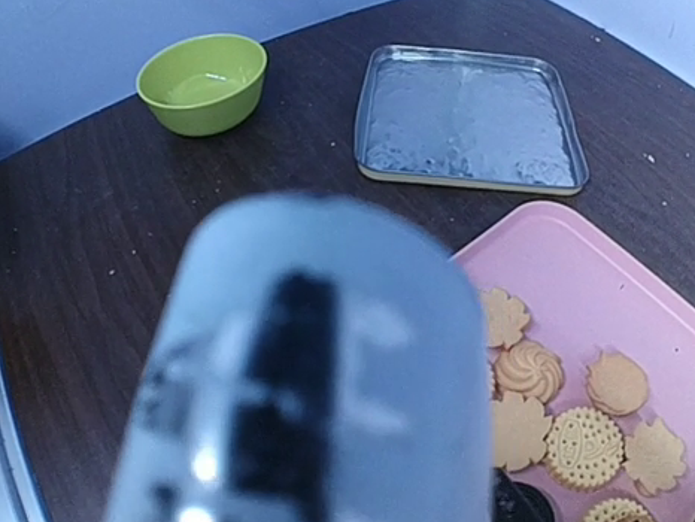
How much distance separates the camera from pixel (224,161)? Round it. 0.39 m
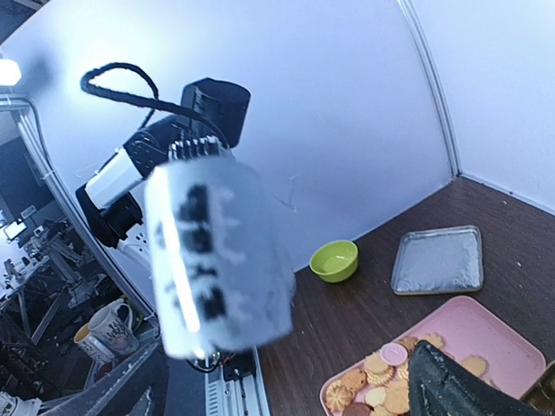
How much distance separates the camera from pixel (27,249)? Round it. 2.91 m
